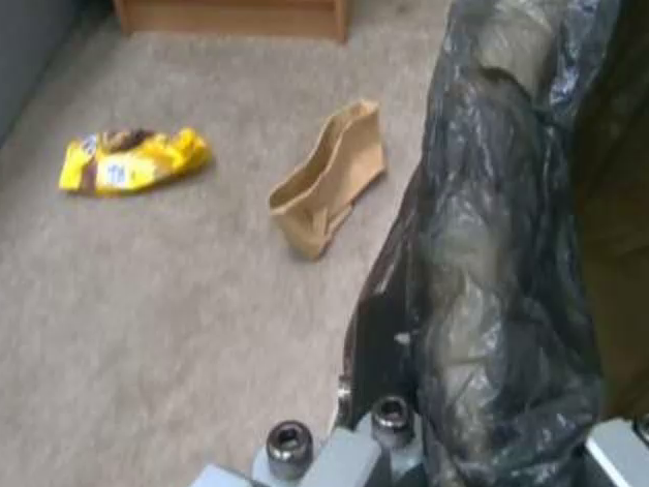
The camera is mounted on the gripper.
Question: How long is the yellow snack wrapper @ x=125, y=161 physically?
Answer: 188 mm

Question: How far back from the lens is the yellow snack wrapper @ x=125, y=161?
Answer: 644 mm

